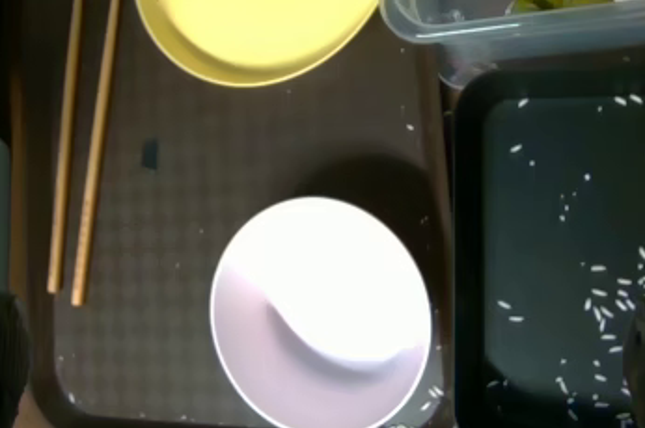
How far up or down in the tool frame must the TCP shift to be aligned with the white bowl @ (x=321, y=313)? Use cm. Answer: Shift 17.1 cm down.
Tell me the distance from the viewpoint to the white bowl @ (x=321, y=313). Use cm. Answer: Somewhere near 34.8 cm.
